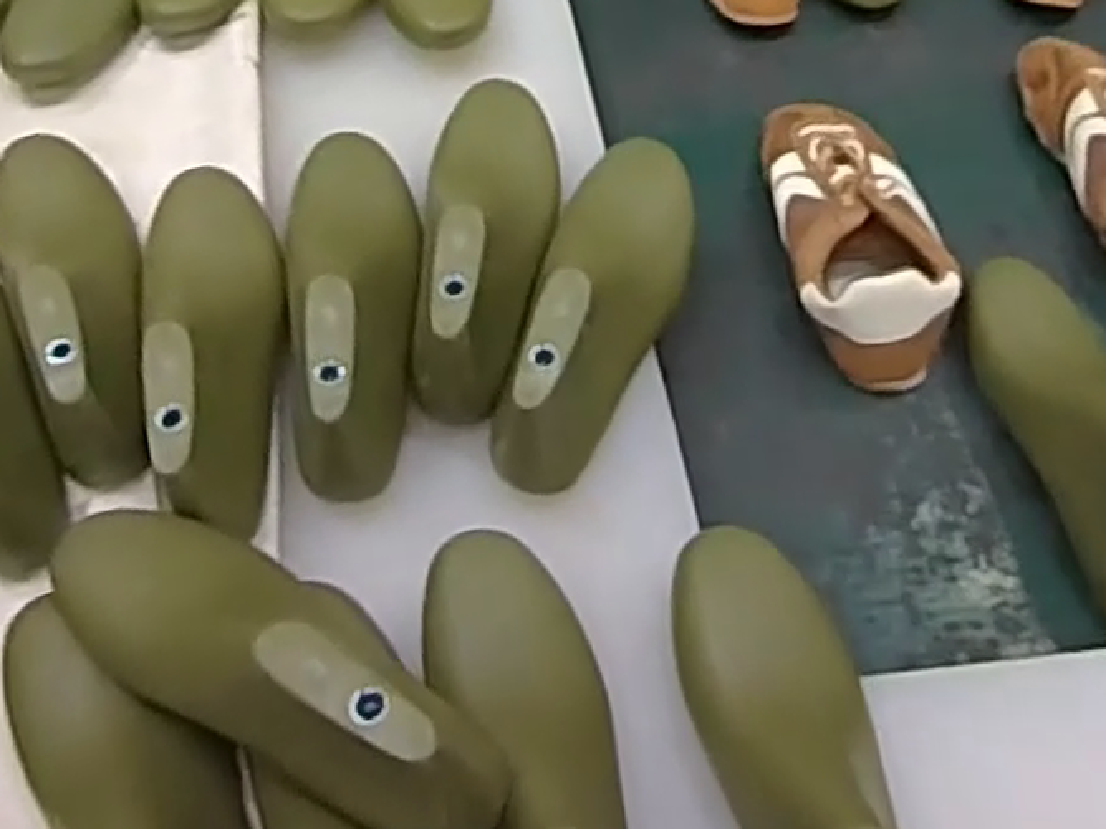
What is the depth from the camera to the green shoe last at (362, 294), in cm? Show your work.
Opposite edges: (352, 133), (352, 501)
Actual size parallel to the image plane ~ 21.7 cm
Apparent size = 501 - 133 = 368 px
Focal length ~ 1250 px
Distance from the camera = focal length * actual size / apparent size = 1250 * 21.7 / 368 = 73.7 cm
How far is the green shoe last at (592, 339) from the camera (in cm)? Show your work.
Opposite edges: (659, 140), (534, 493)
Actual size parallel to the image plane ~ 22.3 cm
Apparent size = sqrt((659 - 534)**2 + (493 - 140)**2) = 374 px
Distance from the camera = focal length * actual size / apparent size = 1250 * 22.3 / 374 = 74.5 cm
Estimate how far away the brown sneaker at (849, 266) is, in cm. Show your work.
Opposite edges: (780, 106), (925, 380)
Actual size parallel to the image plane ~ 20.9 cm
Apparent size = sqrt((925 - 780)**2 + (380 - 106)**2) = 310 px
Distance from the camera = focal length * actual size / apparent size = 1250 * 20.9 / 310 = 84.3 cm
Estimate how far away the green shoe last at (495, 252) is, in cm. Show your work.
Opposite edges: (508, 79), (464, 424)
Actual size parallel to the image plane ~ 21.4 cm
Apparent size = sqrt((508 - 464)**2 + (424 - 79)**2) = 348 px
Distance from the camera = focal length * actual size / apparent size = 1250 * 21.4 / 348 = 76.9 cm
